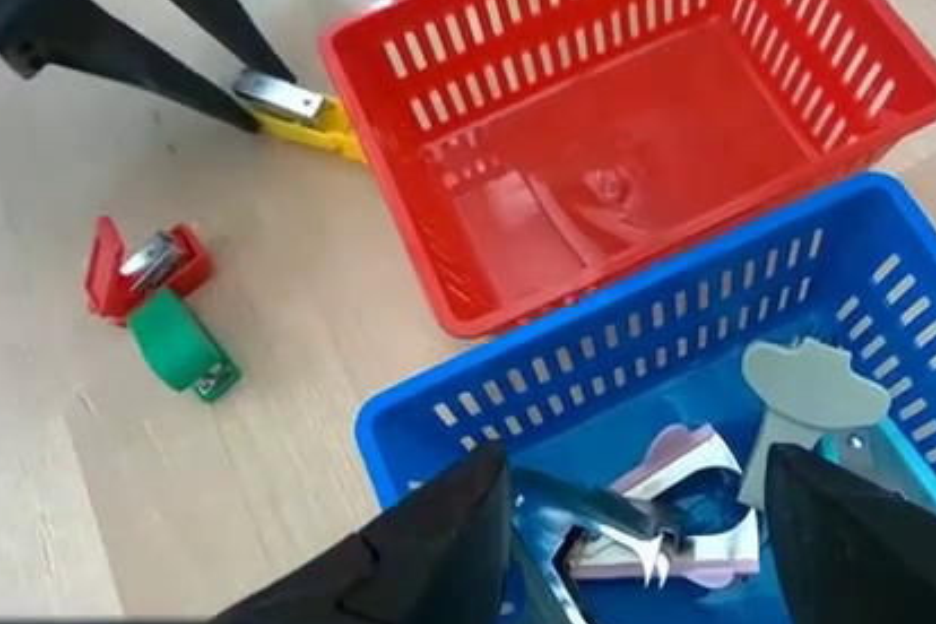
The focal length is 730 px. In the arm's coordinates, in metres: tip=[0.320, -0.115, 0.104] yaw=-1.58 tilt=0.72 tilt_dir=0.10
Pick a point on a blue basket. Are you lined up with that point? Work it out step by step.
Blue basket: pixel (837, 272)
Spot straight below the gripper: (646, 534)
Gap right in the picture ≈ 0.060 m
Gap up in the picture ≈ 0.079 m
Picture right, in the arm's axes = (cos(yaw), sin(yaw)) = (cos(-1.58), sin(-1.58)) = (-0.009, -1.000)
Picture up, in the arm's axes = (-sin(yaw), cos(yaw)) = (1.000, -0.009)
Move = gap right × picture right + gap up × picture up = 0.060 × (-0.009, -1.000) + 0.079 × (1.000, -0.009) = (0.078, -0.061) m
New position = tip + move = (0.320, -0.115) + (0.078, -0.061) = (0.398, -0.176) m
Length of the move = √(0.078² + (-0.061)²) = 0.099 m
Lined up (within 0.02 m)? 0.099 ≥ 0.02, so no
